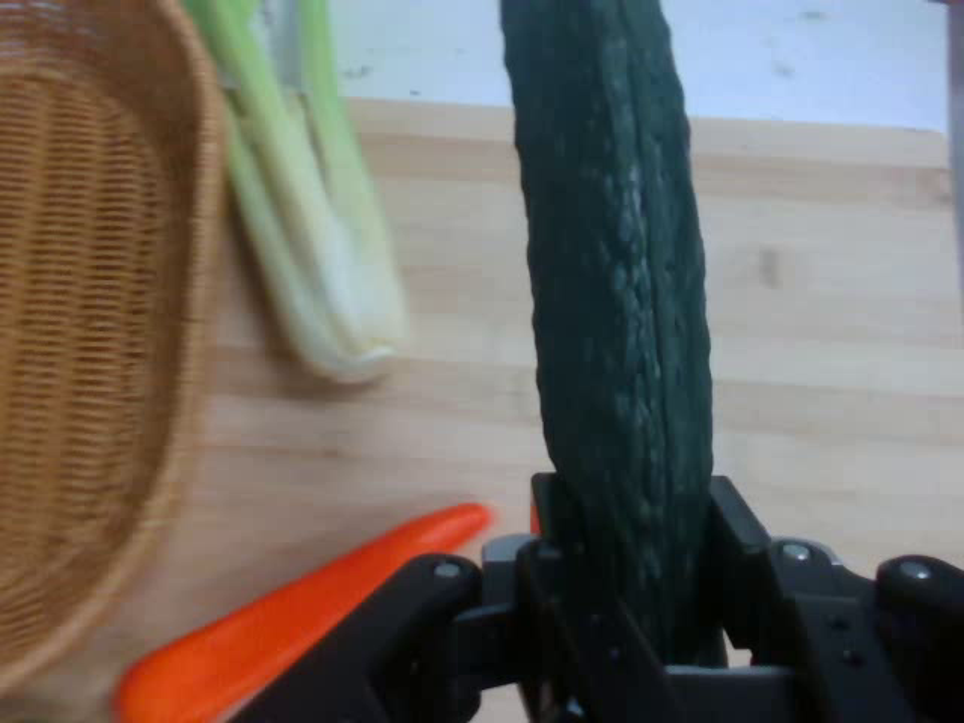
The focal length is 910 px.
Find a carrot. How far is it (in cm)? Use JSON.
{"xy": [189, 681], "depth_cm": 35.7}
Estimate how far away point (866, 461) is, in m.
0.42
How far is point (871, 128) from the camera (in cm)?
46.9
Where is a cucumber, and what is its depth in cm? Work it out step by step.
Position in the image: (618, 271)
Edge pixels: (535, 336), (705, 321)
Size in pixels = √((705 − 535)² + (336 − 321)²) = 171 px
Physical size ≈ 2.9 cm
Distance from the camera = focal length × physical size ÷ size in pixels = 910 × 2.9 ÷ 171 = 15.4 cm
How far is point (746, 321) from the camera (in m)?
0.44
